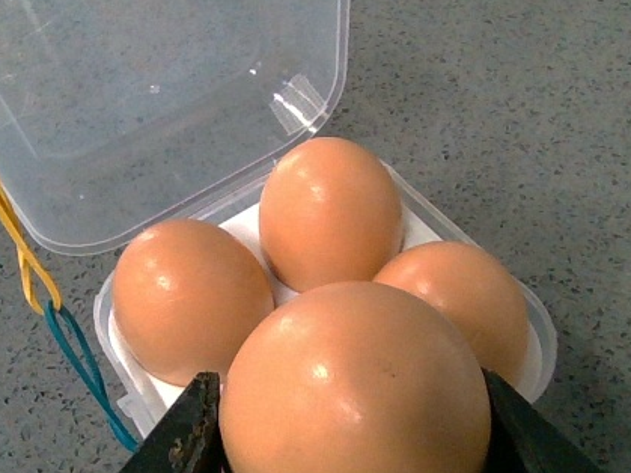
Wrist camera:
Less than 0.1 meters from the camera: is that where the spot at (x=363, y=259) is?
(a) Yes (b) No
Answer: (b) No
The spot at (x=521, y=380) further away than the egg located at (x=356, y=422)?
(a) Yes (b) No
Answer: (a) Yes
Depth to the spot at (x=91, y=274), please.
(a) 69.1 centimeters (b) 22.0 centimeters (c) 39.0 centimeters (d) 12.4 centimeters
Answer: (b) 22.0 centimeters
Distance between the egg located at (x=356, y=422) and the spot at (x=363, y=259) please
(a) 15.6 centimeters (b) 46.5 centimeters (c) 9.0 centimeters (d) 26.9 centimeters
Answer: (c) 9.0 centimeters
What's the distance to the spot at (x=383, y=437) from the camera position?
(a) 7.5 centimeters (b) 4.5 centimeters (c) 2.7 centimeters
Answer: (a) 7.5 centimeters
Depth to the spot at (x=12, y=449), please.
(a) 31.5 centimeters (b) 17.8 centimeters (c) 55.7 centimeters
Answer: (b) 17.8 centimeters
